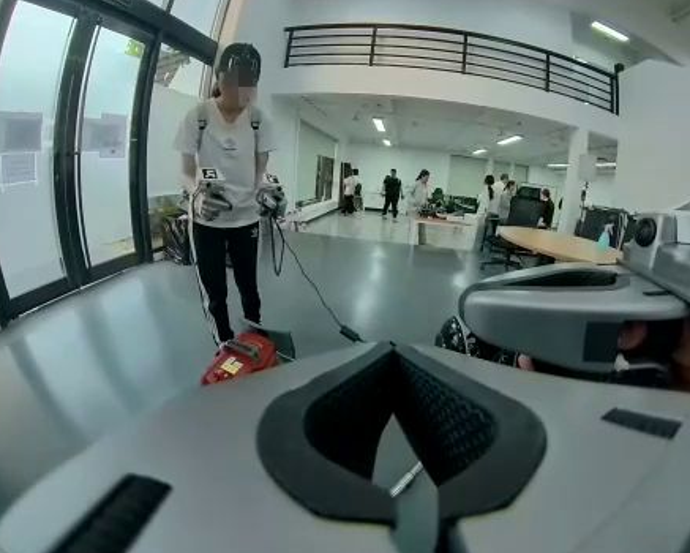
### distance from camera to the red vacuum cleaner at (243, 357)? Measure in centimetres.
81.2 centimetres.

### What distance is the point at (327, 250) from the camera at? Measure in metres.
3.377 metres.

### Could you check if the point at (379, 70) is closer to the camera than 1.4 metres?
Nope.

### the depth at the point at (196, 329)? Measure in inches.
63.3 inches.

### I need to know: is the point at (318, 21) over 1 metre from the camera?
Yep.

